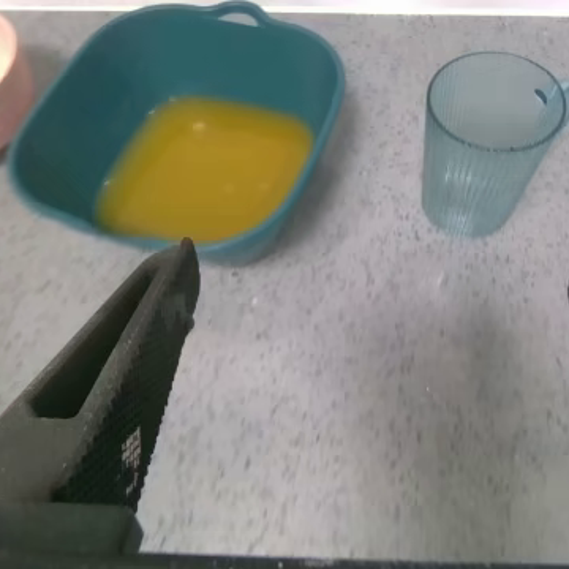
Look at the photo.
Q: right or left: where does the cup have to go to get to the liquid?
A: Left
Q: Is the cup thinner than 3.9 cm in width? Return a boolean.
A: False
